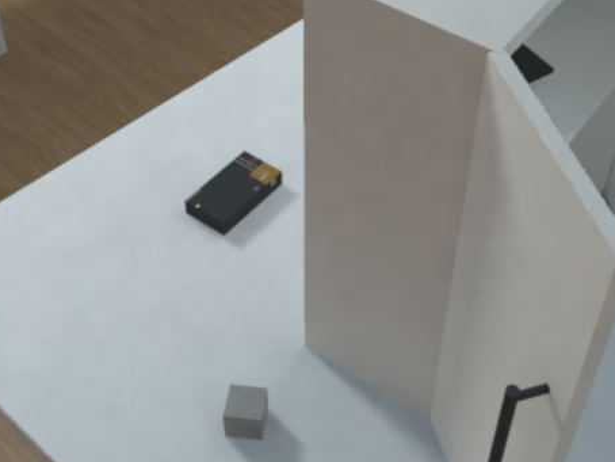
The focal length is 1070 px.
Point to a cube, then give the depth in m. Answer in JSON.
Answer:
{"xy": [245, 412], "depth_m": 1.094}

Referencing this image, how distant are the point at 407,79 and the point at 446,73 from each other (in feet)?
0.131

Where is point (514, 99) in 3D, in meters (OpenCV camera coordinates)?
(0.143, -0.091, 0.735)

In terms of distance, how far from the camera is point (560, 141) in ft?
2.297

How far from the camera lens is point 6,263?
1279 mm

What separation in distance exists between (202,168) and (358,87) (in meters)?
0.541

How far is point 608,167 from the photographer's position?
1.313 m

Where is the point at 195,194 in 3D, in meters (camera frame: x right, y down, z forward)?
(-0.137, -0.045, 1.322)

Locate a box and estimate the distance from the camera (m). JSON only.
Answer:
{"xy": [233, 193], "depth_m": 1.323}

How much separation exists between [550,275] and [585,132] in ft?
1.999

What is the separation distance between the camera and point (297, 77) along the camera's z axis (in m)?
1.507

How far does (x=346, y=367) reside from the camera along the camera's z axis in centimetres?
117.1

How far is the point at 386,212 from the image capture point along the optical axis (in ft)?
3.134

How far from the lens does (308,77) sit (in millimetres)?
906

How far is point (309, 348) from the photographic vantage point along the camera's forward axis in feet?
3.915
